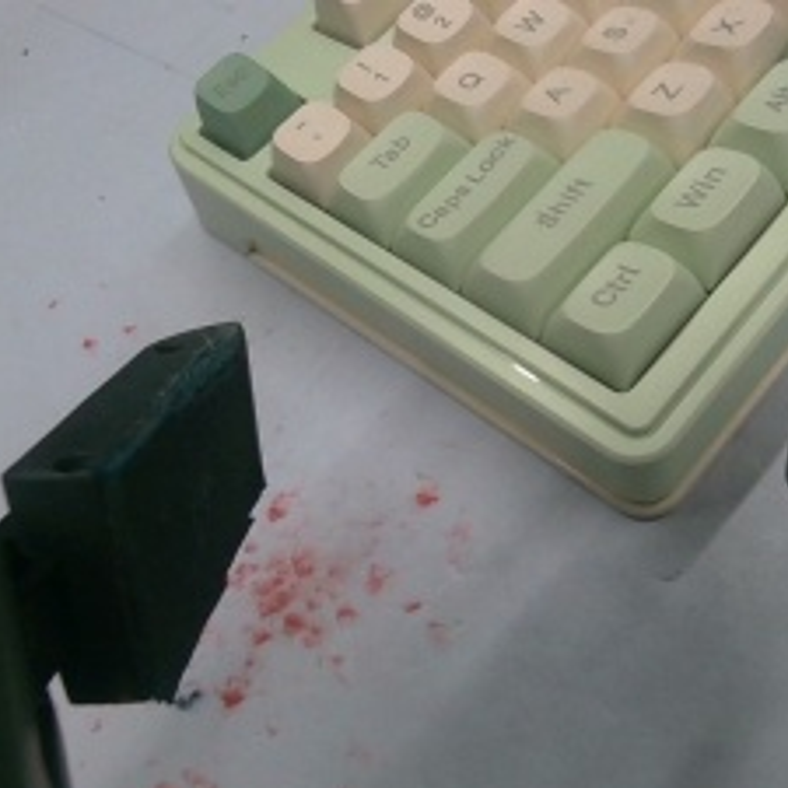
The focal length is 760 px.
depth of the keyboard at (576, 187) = 13.3cm
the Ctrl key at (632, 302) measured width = 2.3cm
